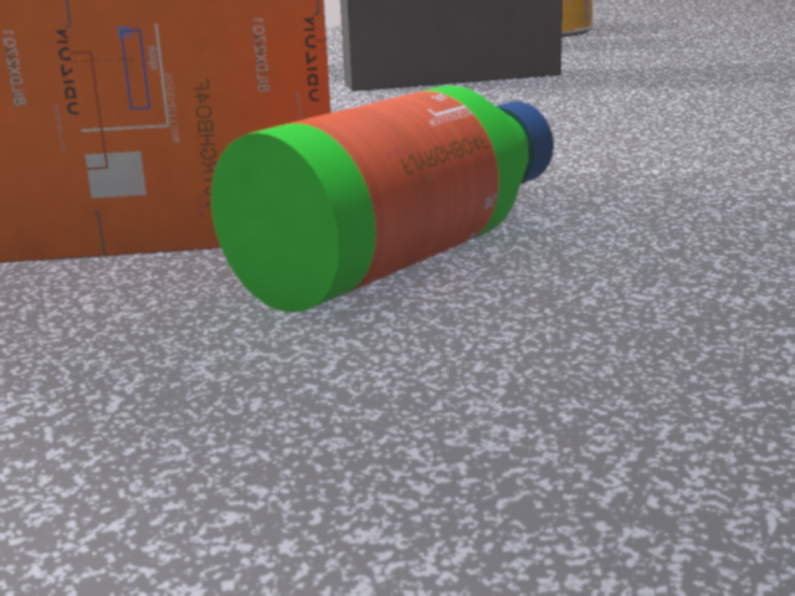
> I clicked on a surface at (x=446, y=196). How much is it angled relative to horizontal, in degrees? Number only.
88
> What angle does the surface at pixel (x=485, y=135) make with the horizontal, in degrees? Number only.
58
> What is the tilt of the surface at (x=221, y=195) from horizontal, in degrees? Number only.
90
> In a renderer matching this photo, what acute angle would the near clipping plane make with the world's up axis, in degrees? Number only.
21
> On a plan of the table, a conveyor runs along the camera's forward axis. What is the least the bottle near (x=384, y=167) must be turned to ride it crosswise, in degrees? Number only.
50
